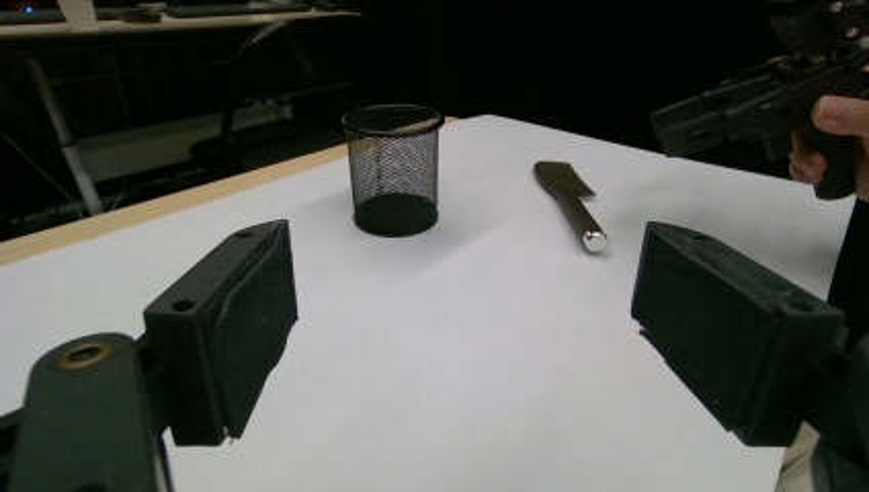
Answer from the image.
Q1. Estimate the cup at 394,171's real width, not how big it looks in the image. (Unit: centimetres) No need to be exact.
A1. 8 centimetres

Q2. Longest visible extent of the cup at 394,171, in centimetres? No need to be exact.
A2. 12 centimetres

